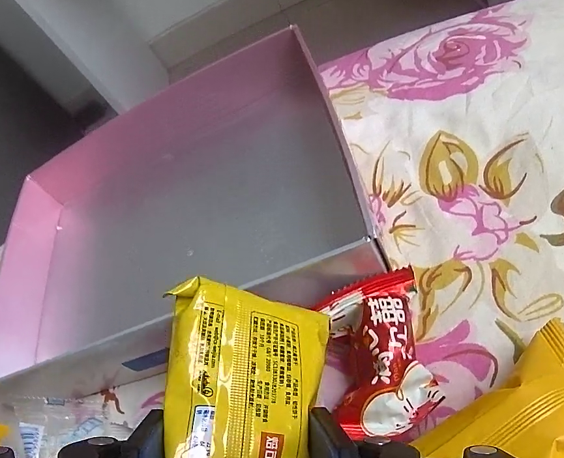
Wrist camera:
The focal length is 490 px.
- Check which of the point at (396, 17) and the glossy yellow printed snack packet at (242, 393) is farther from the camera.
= point at (396, 17)
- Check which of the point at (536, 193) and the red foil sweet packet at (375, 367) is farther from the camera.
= point at (536, 193)
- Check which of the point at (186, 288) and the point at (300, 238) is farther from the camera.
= point at (300, 238)
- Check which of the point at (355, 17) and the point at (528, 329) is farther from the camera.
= point at (355, 17)
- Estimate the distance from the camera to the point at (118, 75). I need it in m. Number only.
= 0.843
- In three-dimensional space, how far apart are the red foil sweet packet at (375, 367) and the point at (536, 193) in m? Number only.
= 0.125
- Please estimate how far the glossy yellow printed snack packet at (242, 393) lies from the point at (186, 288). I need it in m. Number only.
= 0.032
